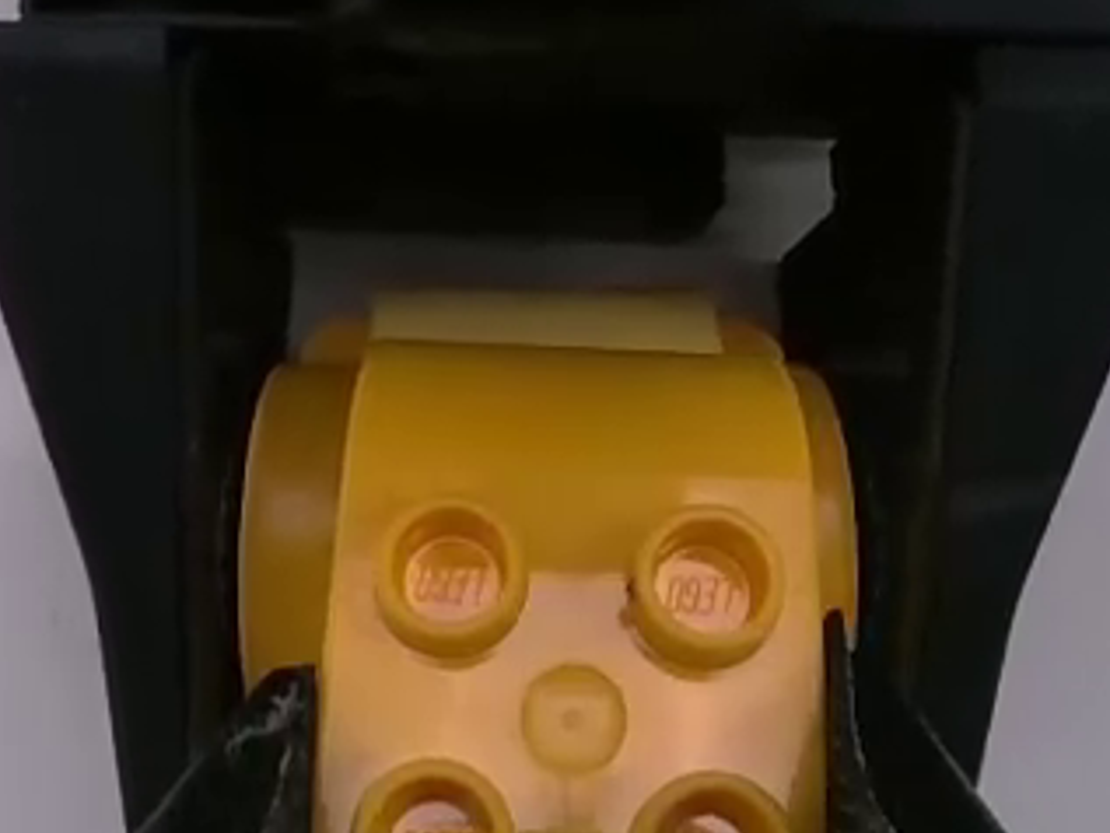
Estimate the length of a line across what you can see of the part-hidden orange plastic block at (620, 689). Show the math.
Actual size ≈ 3.2 cm
Edges: (323, 689), (821, 689)
Size in the image = 821 - 323 = 498 px
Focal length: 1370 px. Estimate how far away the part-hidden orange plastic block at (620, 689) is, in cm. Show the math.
Distance = focal length * actual size / size in the image = 1370 * 3.2 / 498 = 8.8 cm
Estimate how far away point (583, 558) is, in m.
0.091
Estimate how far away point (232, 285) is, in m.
0.115
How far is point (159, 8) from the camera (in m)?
0.107
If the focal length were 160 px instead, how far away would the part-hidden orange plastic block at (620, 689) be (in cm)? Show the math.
Distance = focal length * actual size / size in the image = 160 * 3.2 / 498 = 1.0 cm
